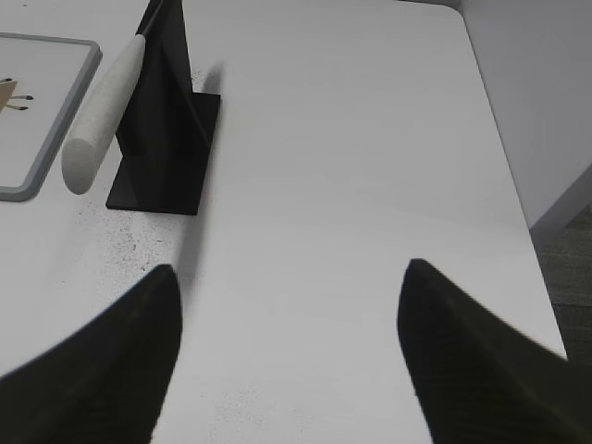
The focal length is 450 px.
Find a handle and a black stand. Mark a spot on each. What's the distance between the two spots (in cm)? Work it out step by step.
Handle: pixel (93, 129), depth ≈ 25.2 cm
Black stand: pixel (167, 127), depth ≈ 39.0 cm
Gap in the image plane ≈ 2.5 cm
Depth gap = 39.0 − 25.2 = 13.8 cm
Distance = √(gap in the image plane² + depth gap²) = √(2.5² + 13.8²) = 14.0 cm
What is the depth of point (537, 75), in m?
0.435
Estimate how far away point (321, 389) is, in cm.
32.6
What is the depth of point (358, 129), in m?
0.482
